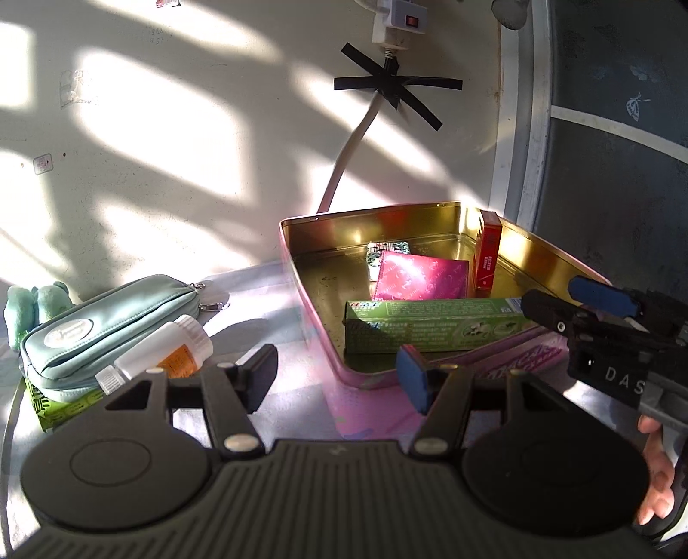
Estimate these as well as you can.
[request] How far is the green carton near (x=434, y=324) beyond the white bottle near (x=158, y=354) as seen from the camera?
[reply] My estimate is 4.3 cm.
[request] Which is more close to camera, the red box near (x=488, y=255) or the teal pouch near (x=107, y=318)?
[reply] That's the teal pouch.
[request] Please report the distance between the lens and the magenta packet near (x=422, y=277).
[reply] I'd say 33.2 cm.
